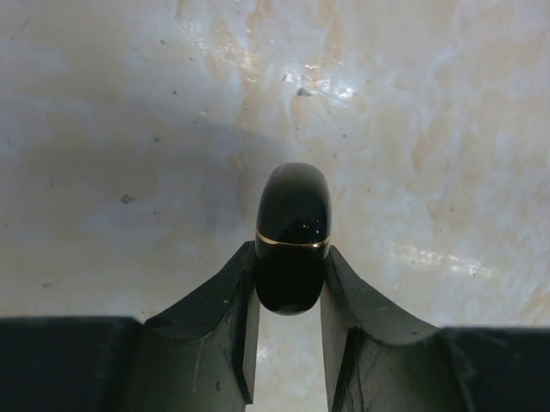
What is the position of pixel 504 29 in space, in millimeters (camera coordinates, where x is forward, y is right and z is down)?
(186, 119, -91)

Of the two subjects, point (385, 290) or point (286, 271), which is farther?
point (385, 290)

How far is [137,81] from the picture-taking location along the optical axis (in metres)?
0.139

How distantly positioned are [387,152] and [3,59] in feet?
0.513

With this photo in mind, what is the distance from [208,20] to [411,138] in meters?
0.108

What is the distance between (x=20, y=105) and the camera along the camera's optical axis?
12.9cm

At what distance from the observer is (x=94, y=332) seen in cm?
3.4

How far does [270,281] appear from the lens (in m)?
0.106

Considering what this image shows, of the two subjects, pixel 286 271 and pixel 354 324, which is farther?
pixel 286 271

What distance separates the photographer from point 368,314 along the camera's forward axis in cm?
7.8

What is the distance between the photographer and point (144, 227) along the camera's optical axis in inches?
5.96

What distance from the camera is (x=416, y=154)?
0.609 ft

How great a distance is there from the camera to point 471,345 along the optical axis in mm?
31

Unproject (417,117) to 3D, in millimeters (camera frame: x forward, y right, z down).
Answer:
(181, 70, -44)

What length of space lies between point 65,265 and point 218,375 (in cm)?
10.7

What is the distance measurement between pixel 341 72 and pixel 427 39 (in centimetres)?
4.9

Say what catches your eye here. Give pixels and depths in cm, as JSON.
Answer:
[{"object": "small rounded black charging case", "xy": [294, 207], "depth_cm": 10.4}, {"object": "marbled table", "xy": [451, 129], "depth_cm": 18.9}]
